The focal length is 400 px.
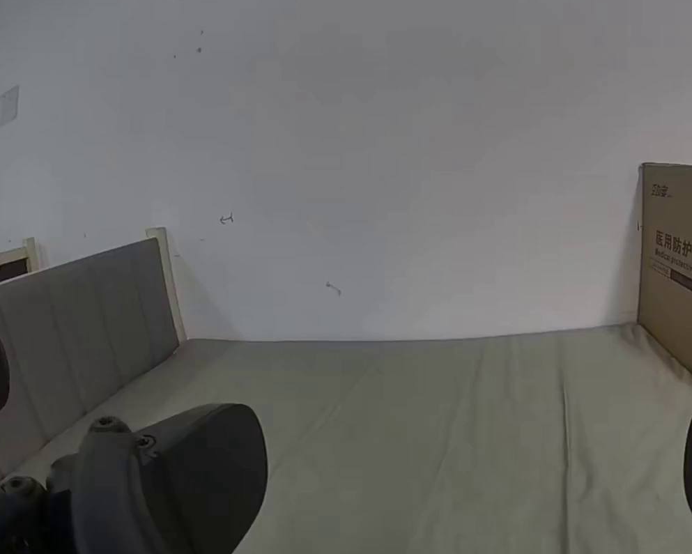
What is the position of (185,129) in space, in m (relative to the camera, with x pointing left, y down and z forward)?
(0.549, -0.443, 1.193)

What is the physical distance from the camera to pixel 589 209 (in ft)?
3.071

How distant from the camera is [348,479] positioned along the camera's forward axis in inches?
24.90

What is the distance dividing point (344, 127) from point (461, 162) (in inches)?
13.41

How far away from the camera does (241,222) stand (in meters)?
1.216

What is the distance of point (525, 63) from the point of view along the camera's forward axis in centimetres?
87.6

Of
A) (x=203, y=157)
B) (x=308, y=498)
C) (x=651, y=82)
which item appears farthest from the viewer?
(x=203, y=157)

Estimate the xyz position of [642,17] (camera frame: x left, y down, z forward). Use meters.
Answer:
(-0.798, -0.750, 0.728)

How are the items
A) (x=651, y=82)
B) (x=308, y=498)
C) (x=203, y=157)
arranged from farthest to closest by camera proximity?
(x=203, y=157), (x=651, y=82), (x=308, y=498)

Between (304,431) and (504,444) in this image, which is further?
(304,431)

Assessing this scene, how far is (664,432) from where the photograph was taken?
0.522 meters

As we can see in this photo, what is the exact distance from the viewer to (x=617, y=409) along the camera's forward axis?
633 mm

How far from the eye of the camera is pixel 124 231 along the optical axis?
136.1 centimetres

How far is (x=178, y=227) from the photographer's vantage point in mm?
1286

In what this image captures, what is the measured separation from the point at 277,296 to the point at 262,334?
0.496 ft

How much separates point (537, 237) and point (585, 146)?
29.4 centimetres

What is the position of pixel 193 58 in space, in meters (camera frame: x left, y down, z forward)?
(0.543, -0.665, 1.126)

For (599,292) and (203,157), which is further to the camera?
(203,157)

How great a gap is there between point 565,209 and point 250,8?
3.713 feet

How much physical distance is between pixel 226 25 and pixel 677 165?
4.462ft

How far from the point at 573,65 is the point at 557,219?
445mm

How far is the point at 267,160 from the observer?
44.95 inches

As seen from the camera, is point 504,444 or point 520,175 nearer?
point 504,444
